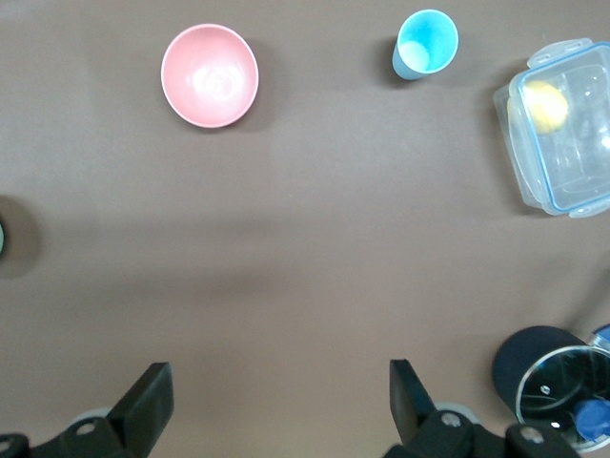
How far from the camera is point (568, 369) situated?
0.551 m

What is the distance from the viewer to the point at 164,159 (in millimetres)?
568

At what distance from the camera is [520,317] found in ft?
1.986

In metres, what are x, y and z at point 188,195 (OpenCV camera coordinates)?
(-0.187, -0.055, 0.577)

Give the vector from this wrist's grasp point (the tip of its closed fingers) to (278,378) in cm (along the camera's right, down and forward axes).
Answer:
(-3.8, 19.0, 45.9)

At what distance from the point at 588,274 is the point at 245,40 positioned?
65.3cm

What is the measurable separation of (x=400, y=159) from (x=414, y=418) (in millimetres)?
494

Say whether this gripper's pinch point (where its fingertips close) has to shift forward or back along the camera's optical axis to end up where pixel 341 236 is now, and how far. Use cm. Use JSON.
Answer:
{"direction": "forward", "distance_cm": 42.2}

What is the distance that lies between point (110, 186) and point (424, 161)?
49.5 centimetres

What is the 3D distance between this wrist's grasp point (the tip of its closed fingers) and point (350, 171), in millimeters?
441

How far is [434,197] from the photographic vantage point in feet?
1.888

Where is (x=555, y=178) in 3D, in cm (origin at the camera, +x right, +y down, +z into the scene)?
(36.5, -7.6, 53.9)

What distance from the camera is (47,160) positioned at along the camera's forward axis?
1.889 ft

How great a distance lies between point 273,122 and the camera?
1.838ft

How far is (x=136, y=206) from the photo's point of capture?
584 millimetres

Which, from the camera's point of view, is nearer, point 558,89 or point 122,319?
point 558,89

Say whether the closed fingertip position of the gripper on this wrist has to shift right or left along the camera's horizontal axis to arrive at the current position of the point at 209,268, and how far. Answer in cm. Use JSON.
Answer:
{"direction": "left", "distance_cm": 14.8}

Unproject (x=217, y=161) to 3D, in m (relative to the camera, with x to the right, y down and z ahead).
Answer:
(-0.138, -0.106, 0.569)

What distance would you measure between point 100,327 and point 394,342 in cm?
49.2

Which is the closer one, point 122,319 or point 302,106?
point 302,106

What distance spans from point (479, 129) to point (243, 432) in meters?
0.632

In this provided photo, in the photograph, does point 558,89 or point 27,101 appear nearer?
point 558,89

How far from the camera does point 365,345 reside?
2.010 feet

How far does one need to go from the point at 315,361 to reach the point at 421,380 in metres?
0.183

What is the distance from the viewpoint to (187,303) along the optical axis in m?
0.605
